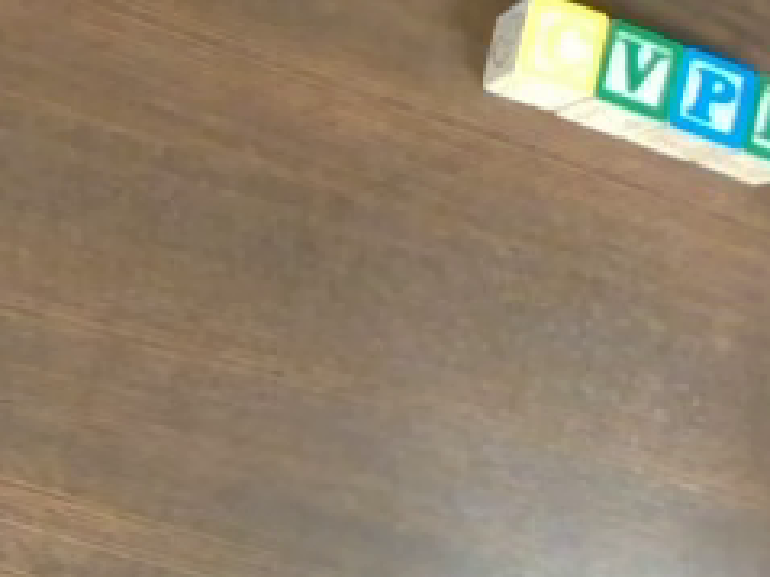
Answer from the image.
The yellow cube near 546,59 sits 361 mm from the camera.
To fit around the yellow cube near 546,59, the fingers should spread 38 mm.
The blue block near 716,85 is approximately 30 mm in width.
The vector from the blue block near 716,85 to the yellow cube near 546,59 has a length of 65 mm.
